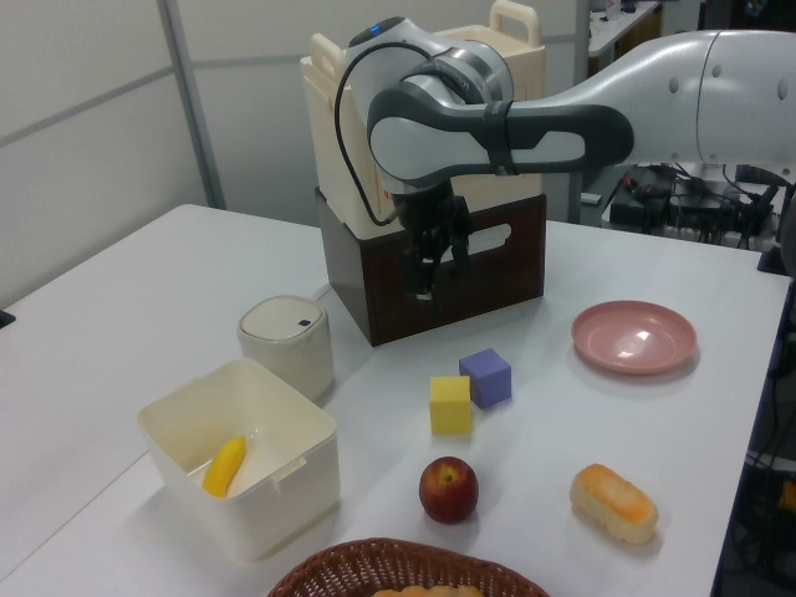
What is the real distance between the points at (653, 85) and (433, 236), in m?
0.36
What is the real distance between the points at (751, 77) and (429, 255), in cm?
43.6
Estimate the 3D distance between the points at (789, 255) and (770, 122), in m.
0.10
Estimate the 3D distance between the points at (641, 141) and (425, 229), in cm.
32.0
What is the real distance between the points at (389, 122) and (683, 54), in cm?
26.0
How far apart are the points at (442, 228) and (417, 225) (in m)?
0.05
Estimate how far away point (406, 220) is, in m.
0.91
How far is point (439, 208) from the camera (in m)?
0.90
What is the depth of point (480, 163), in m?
0.70
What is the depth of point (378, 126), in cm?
72.1
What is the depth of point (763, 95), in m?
0.58
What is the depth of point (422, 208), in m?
0.89
